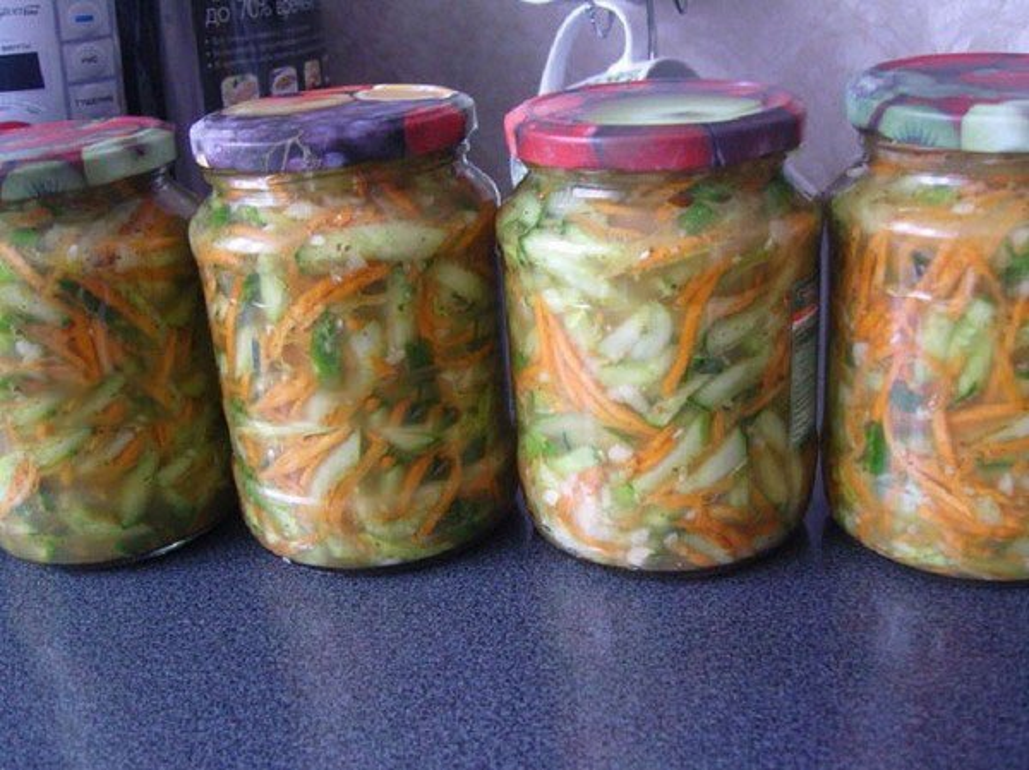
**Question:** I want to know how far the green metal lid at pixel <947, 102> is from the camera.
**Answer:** 52.9 centimetres

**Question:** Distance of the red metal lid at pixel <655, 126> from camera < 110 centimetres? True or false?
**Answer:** true

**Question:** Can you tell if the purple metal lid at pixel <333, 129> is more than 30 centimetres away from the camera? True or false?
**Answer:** true

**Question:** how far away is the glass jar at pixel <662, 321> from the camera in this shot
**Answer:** 55.7 centimetres

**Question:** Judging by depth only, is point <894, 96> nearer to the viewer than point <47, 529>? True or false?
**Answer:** true

